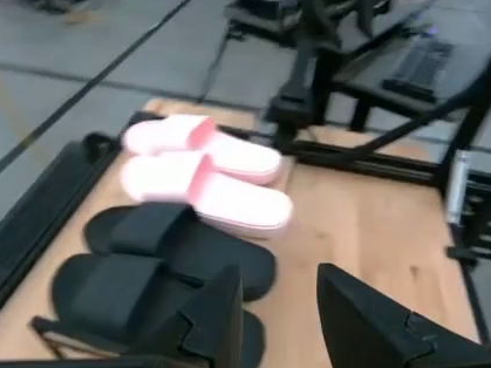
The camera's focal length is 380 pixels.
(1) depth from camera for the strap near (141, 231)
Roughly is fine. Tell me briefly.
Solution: Estimated at 42 centimetres.
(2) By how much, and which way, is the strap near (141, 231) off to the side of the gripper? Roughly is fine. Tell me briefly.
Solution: 13 centimetres left, approximately.
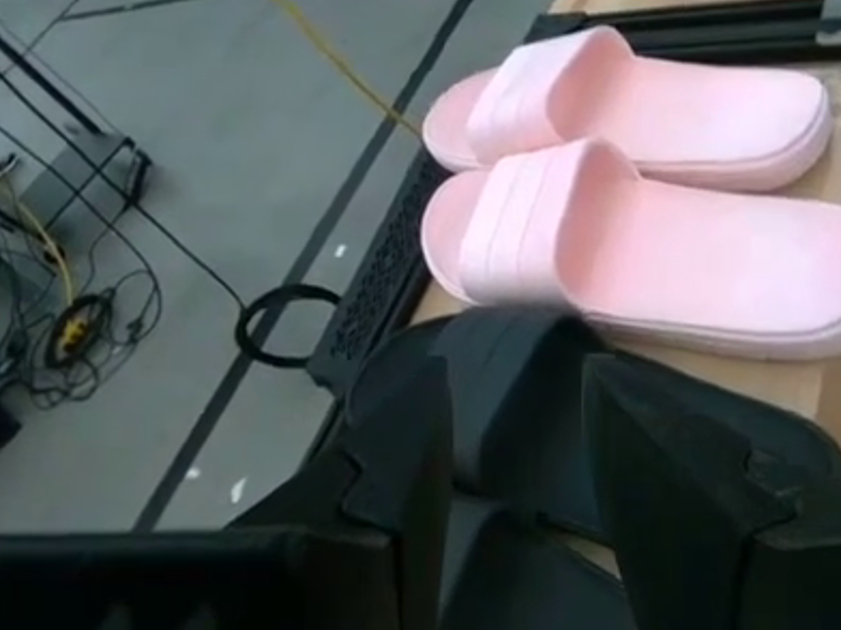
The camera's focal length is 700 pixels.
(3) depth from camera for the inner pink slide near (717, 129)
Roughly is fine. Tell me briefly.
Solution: Estimated at 38 centimetres.
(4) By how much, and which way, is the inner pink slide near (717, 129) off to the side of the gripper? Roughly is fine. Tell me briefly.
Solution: 14 centimetres right, approximately.
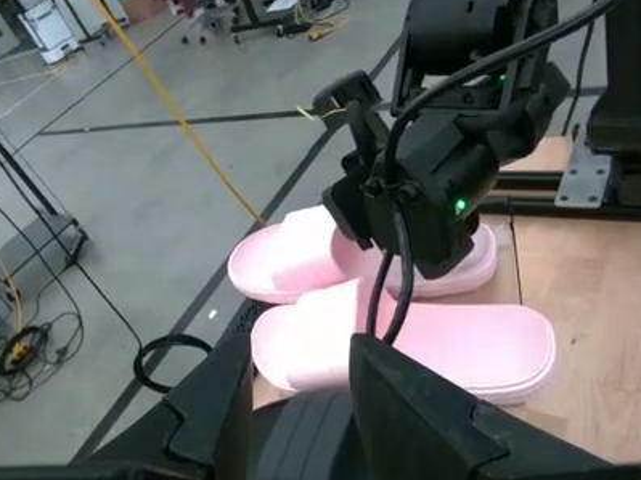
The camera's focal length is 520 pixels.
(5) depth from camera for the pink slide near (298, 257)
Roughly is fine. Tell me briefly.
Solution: Estimated at 54 centimetres.
